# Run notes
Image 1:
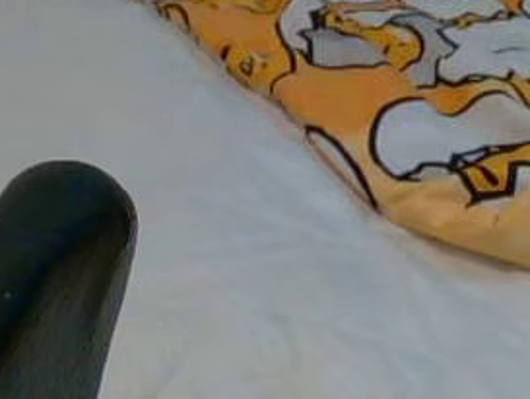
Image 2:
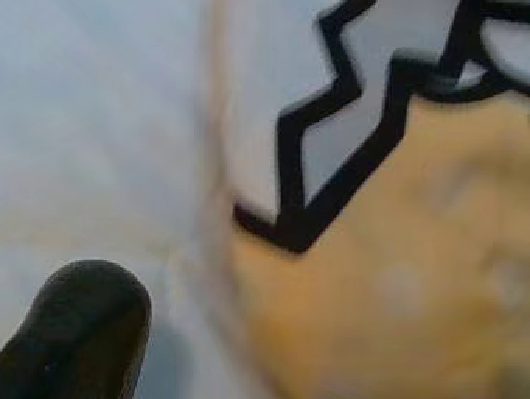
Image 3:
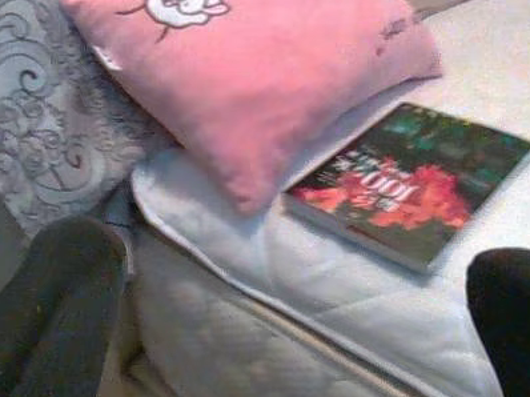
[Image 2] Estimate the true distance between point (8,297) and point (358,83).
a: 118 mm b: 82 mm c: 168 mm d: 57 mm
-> b
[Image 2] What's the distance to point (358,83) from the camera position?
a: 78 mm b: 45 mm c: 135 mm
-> c
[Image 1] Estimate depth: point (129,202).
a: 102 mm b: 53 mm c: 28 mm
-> a
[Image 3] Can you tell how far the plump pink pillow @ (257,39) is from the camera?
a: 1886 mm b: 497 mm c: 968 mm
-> b
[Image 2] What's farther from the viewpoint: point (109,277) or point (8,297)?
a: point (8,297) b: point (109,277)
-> a
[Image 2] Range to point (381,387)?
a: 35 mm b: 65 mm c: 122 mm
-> c
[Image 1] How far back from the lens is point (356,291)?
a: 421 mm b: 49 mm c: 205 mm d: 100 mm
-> a
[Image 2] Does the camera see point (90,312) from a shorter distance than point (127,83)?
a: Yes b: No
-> a
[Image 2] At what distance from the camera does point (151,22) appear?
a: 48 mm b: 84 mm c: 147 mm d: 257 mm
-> c
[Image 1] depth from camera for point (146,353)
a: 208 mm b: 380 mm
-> b
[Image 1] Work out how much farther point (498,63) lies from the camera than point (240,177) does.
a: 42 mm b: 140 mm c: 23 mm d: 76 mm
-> b
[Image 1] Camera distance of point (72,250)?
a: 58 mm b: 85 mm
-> b
